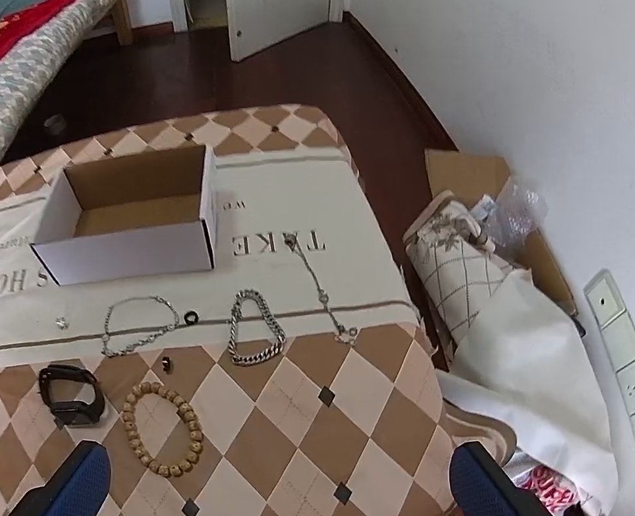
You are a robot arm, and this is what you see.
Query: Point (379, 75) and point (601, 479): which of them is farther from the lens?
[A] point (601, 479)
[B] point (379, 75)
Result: [B] point (379, 75)
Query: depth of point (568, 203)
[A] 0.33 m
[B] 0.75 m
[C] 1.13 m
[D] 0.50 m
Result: [B] 0.75 m
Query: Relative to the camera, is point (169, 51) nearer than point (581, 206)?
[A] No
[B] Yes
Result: [A] No
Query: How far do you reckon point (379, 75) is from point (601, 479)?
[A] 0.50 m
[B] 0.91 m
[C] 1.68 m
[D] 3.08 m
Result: [C] 1.68 m
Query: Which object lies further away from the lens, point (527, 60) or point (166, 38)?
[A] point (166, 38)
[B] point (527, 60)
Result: [A] point (166, 38)
